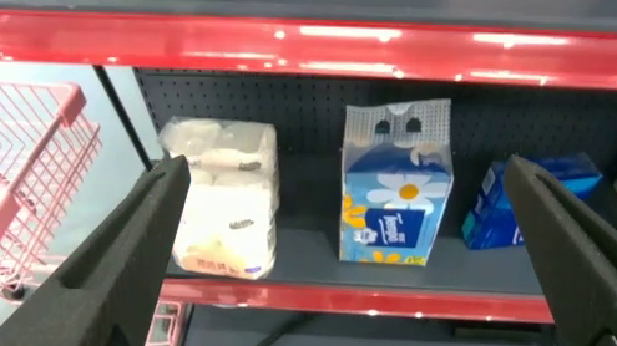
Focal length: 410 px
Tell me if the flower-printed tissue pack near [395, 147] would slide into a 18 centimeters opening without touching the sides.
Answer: yes
